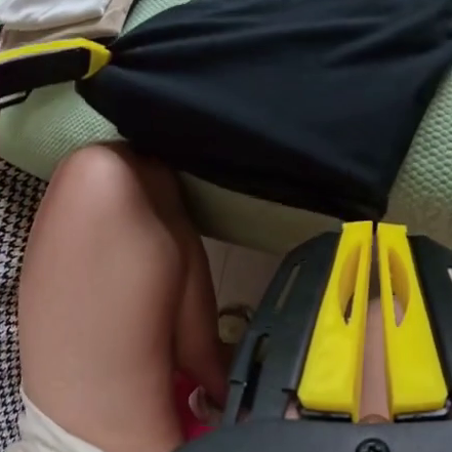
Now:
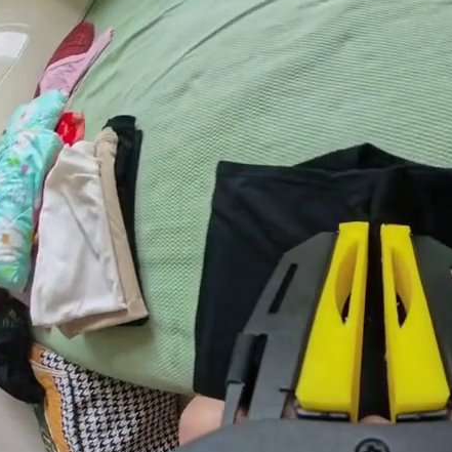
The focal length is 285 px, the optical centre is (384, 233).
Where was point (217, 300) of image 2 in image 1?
[237, 13]
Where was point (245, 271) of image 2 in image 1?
out of view
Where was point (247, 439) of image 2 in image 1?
on the gripper
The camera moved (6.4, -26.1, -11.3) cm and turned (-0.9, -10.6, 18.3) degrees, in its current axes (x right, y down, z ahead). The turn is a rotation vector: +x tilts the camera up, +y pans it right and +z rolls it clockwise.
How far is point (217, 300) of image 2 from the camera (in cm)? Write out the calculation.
In image 1: (237, 13)
Lens distortion: too large to triangulate
Depth by eye ≈ 34.7 cm
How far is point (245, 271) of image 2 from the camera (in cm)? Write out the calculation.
In image 1: out of view, so can't triangulate
Depth by eye ≈ 34.8 cm
